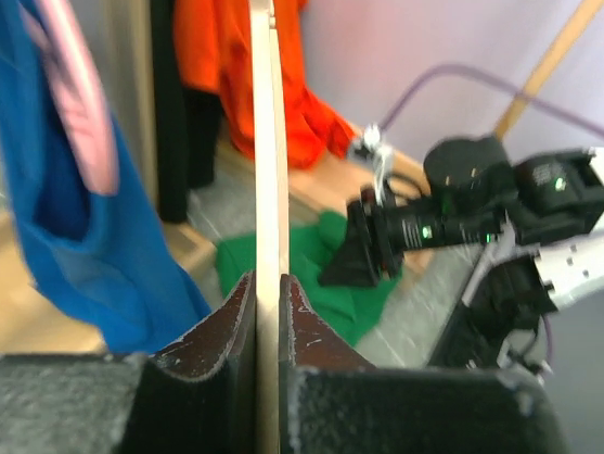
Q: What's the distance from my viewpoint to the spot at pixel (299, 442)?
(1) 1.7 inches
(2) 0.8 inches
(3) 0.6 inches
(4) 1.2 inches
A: 4
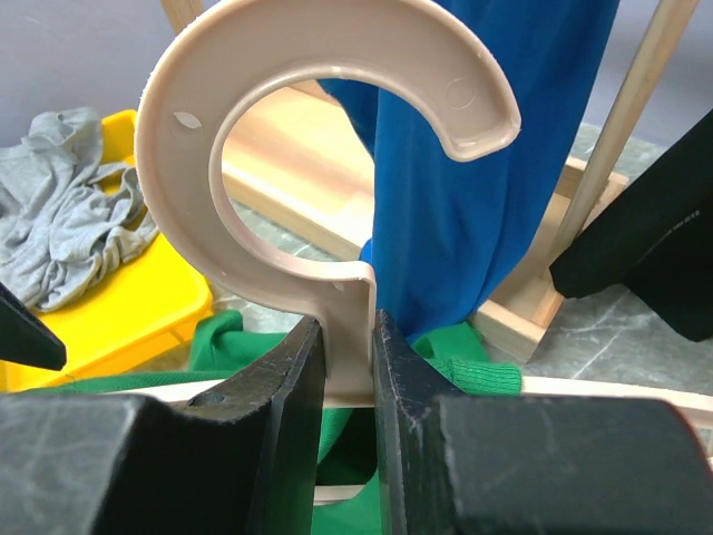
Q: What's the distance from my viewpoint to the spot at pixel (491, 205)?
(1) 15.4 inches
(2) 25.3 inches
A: 1
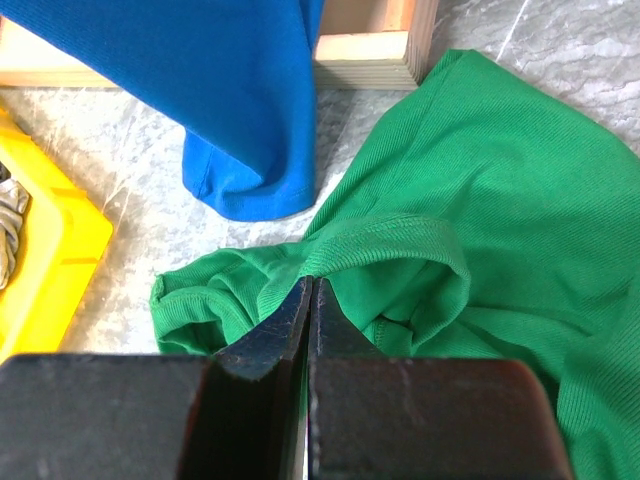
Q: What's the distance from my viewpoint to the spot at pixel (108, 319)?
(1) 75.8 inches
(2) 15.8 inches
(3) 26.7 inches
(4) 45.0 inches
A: 2
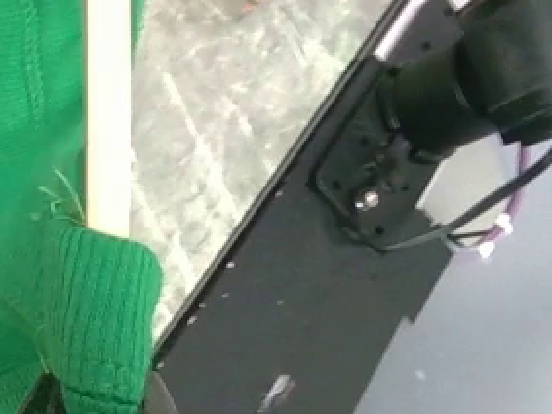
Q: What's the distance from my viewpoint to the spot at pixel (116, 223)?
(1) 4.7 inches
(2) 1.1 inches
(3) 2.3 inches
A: 1
